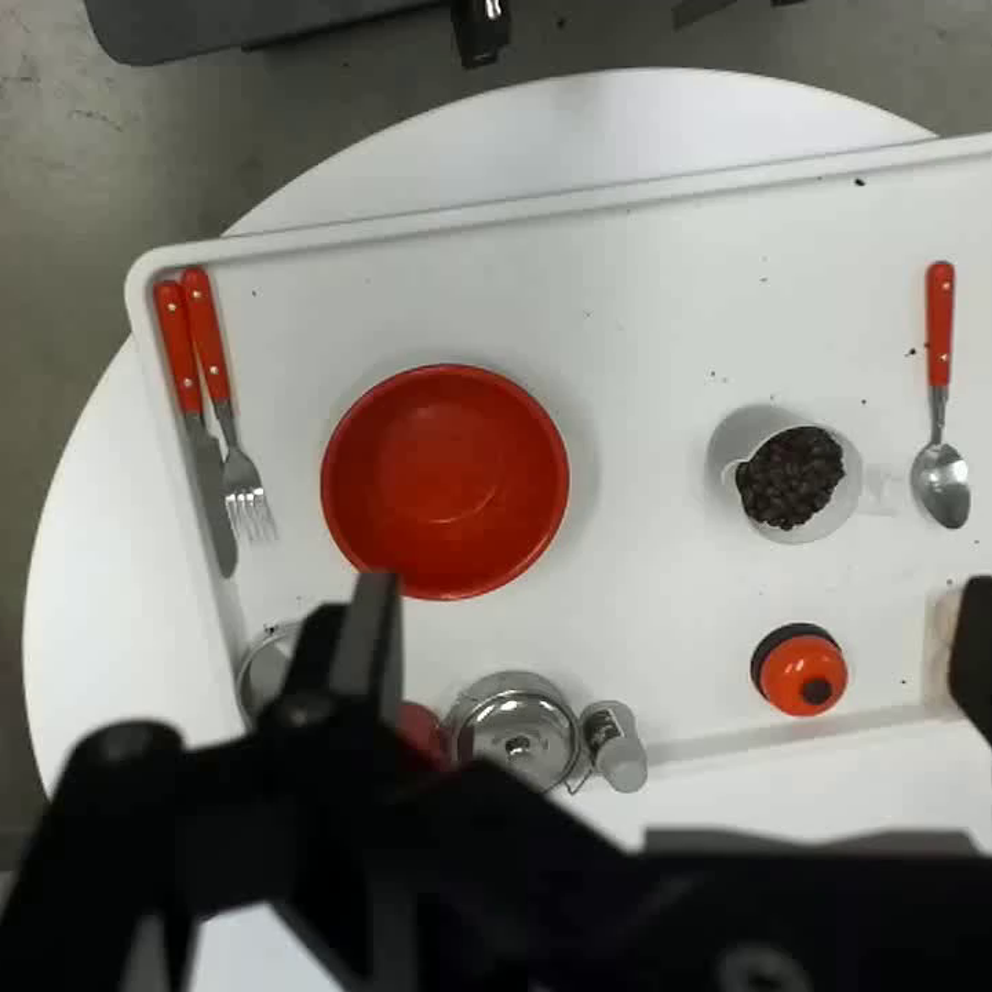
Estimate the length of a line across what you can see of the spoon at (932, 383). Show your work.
Real size ≈ 16.9 cm
Edges: (927, 299), (943, 527)
Size in pixels = √((943 - 927)² + (527 - 299)²) = 229 px
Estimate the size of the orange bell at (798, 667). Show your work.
Real size ≈ 6.9 cm
Edges: (767, 636), (834, 703)
Size in pixels = √((834 - 767)² + (703 - 636)²) = 95 px
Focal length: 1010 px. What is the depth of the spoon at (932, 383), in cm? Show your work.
Depth = focal length · real size / size in pixels = 1010 · 16.9 / 229 = 74.5 cm
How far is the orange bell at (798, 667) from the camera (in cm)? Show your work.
Depth = focal length · real size / size in pixels = 1010 · 6.9 / 95 = 73.4 cm
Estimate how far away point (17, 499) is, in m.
1.542
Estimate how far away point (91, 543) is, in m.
0.735
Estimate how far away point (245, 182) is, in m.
1.424
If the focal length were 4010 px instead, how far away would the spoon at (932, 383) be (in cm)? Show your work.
Depth = focal length · real size / size in pixels = 4010 · 16.9 / 229 = 295.9 cm
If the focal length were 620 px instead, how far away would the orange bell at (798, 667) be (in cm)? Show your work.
Depth = focal length · real size / size in pixels = 620 · 6.9 / 95 = 45.0 cm
